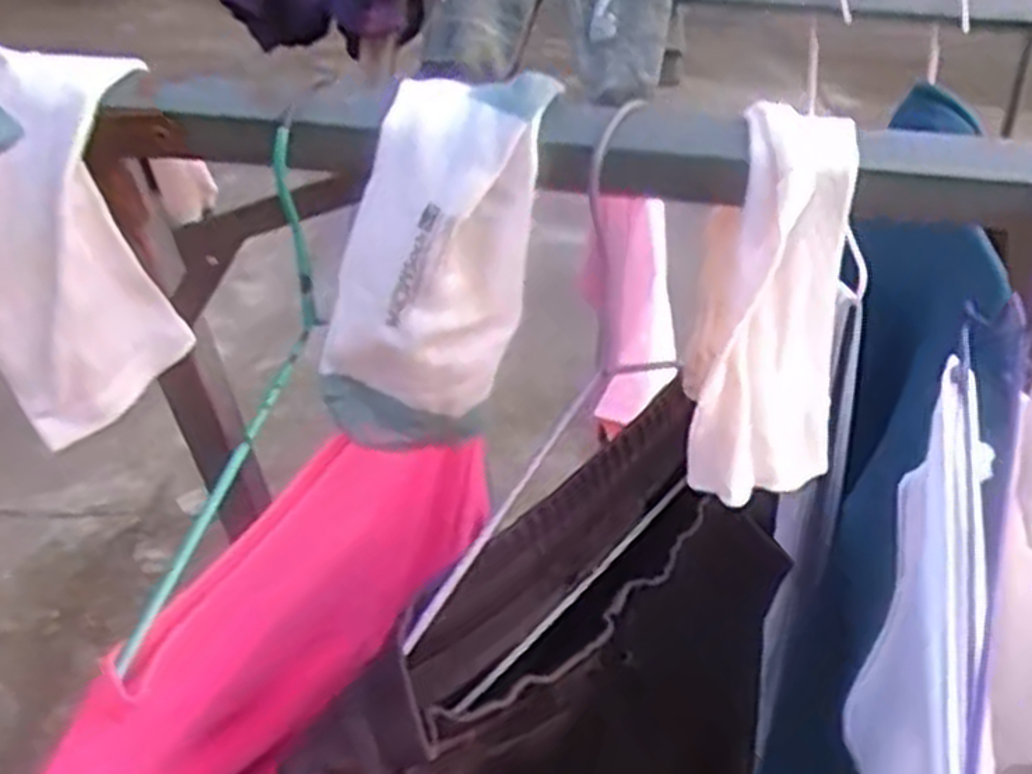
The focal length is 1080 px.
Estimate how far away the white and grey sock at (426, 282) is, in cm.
44.1
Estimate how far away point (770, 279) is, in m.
0.406
